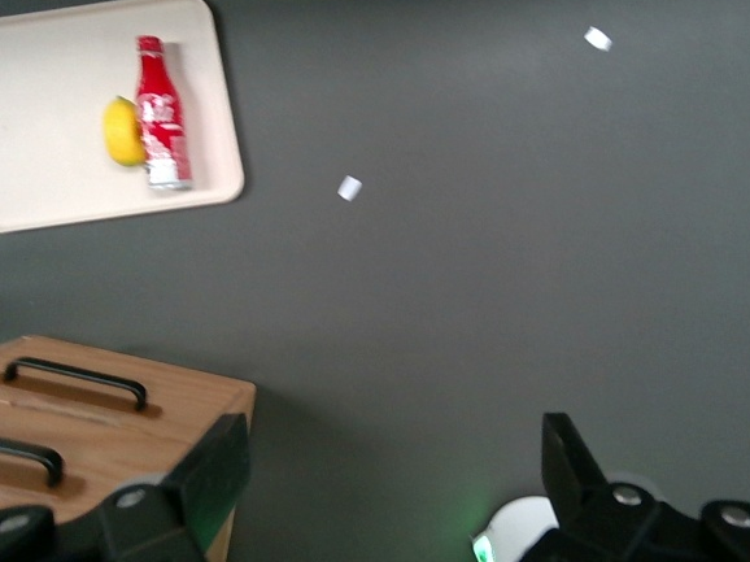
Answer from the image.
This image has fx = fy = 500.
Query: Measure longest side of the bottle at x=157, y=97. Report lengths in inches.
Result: The longest visible dimension of the bottle at x=157, y=97 is 7.5in.
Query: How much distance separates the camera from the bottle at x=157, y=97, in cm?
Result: The distance between the lens and the bottle at x=157, y=97 is 61.2cm.
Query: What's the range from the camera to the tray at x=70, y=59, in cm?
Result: The depth of the tray at x=70, y=59 is 63.9cm.
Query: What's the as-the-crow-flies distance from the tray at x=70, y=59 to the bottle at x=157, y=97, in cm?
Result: Going straight from the tray at x=70, y=59 to the bottle at x=157, y=97 covers 14.3cm.
